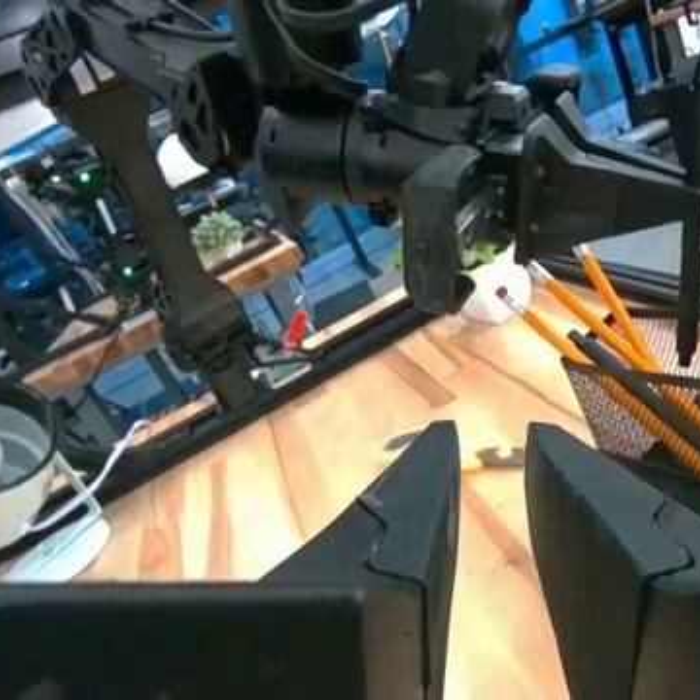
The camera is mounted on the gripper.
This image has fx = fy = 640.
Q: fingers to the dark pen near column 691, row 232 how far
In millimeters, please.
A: 194
